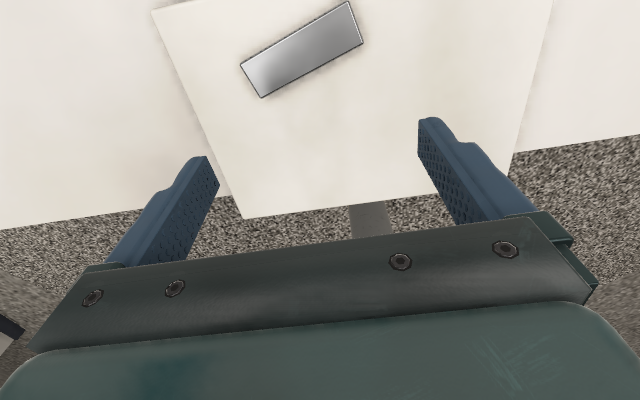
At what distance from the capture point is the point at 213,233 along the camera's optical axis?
159.4 centimetres

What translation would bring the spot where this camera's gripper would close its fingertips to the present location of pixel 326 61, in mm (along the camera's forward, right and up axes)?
(62, 9, 79)

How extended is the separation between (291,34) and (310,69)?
0.026 m

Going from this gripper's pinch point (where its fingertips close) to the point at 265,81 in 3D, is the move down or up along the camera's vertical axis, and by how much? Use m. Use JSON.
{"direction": "up", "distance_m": 0.068}

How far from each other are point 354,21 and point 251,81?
86mm

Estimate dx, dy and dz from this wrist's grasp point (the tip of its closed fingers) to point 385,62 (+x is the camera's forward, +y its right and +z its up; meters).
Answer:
(0.070, 0.055, 0.082)

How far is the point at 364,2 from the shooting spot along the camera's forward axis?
0.197 m

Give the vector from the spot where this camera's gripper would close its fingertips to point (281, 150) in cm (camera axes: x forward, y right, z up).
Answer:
(11.6, -3.2, 2.2)

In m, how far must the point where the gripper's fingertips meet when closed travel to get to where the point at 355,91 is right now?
0.111

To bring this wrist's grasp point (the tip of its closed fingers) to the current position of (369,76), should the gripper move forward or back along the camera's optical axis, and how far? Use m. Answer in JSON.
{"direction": "forward", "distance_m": 0.076}

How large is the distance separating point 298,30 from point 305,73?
2.9 cm

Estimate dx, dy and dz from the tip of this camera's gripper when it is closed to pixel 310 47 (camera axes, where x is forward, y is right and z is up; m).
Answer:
(0.056, -0.003, 0.086)

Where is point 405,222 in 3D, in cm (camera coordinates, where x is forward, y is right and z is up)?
(154.4, 46.1, -12.1)

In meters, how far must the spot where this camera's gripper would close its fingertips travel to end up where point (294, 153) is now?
0.121

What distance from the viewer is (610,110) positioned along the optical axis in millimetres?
252

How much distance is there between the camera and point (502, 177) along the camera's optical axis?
94 millimetres

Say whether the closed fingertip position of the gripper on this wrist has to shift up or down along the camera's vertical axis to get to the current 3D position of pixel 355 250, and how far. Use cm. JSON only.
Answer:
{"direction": "down", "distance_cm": 3.5}

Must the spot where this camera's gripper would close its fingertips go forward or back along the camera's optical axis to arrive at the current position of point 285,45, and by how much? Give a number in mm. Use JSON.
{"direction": "forward", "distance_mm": 56}

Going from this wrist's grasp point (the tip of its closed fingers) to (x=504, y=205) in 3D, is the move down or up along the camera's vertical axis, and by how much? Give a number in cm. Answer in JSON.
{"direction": "down", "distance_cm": 2.6}

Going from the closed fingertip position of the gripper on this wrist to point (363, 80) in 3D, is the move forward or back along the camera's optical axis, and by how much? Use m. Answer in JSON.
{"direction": "forward", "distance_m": 0.078}
